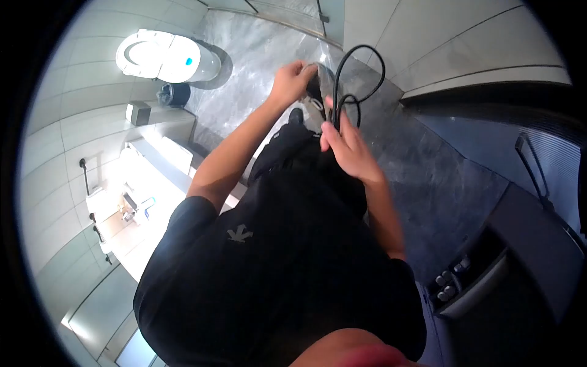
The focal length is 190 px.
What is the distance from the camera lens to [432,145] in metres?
1.23

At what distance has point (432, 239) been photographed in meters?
1.55

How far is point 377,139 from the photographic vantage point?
1295 millimetres

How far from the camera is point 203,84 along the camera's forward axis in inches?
53.37

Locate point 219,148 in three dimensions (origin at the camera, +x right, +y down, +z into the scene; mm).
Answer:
(-162, -78, 314)

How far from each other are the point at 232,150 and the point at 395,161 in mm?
1341

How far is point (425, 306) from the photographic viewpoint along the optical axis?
1416 millimetres

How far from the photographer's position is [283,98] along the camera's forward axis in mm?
307

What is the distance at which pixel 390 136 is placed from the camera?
4.197 feet

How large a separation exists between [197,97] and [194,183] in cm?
165.5

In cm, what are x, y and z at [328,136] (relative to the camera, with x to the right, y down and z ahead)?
(3.4, -8.3, 27.8)

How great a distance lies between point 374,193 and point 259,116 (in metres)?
0.25

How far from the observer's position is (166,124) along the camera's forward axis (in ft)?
4.61

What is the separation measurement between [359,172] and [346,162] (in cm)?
2.8

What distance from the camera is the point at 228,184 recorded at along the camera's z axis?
34.5 centimetres

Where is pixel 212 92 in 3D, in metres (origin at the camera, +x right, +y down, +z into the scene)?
(-0.872, -0.900, 1.388)

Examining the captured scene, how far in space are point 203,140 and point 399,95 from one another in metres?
1.74
